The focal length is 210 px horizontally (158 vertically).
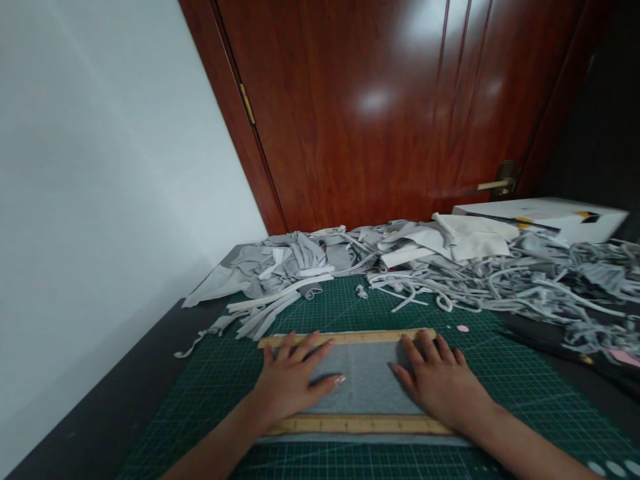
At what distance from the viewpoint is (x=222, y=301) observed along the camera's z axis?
1.782 ft

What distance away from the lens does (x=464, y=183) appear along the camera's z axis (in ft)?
2.60

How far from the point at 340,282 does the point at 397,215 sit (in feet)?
1.69

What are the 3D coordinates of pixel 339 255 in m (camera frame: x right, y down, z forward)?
(0.062, 0.062, 0.646)

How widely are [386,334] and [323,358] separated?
12.9 cm

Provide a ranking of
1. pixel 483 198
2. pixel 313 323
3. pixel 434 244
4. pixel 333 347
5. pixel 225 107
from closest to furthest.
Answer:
pixel 333 347 → pixel 313 323 → pixel 434 244 → pixel 225 107 → pixel 483 198

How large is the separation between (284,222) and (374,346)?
0.68 m

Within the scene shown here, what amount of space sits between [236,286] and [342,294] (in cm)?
28.3

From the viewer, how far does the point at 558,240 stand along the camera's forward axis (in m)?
0.57

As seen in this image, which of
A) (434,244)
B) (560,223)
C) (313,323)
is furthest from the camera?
(560,223)

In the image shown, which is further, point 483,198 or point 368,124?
point 483,198

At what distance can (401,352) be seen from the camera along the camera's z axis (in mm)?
352

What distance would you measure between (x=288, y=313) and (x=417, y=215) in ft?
2.37

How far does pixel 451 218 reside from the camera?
0.58 m

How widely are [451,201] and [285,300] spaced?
31.51 inches

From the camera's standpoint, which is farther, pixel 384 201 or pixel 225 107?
pixel 384 201

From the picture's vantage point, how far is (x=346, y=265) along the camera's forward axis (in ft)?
2.05

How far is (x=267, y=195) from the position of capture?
82.4cm

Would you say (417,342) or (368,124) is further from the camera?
(368,124)

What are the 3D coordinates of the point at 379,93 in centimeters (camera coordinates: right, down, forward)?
(18.1, -59.5, 64.5)

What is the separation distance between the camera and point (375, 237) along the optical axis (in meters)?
0.67

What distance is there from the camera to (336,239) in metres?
0.69

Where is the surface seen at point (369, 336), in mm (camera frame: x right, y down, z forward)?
(92, 240, 389)
